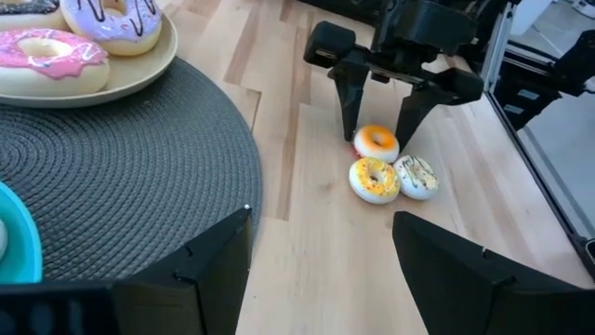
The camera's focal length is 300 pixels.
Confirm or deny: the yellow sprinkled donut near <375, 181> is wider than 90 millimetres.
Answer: Nope.
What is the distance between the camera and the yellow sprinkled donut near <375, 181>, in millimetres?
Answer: 272 millimetres.
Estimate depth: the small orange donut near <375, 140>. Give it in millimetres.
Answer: 315 millimetres.
